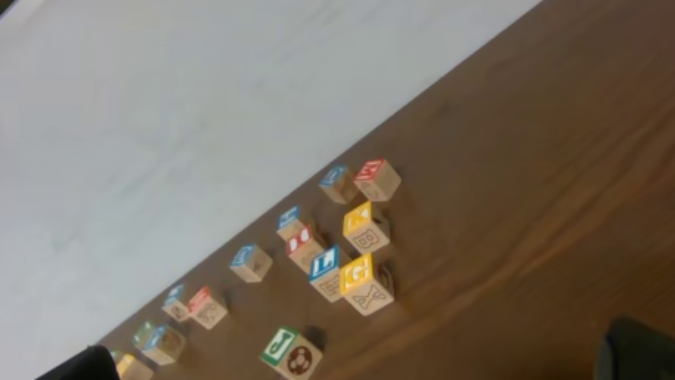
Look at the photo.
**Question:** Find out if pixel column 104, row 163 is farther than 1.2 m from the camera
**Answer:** nope

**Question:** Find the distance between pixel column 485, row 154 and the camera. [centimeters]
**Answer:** 42.1 cm

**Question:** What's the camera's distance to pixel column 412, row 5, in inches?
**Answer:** 21.9 in

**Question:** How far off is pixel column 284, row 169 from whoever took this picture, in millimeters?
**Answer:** 629 mm

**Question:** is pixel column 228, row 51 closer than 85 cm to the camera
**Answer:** yep

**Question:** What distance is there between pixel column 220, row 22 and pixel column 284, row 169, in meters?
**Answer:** 0.193 m

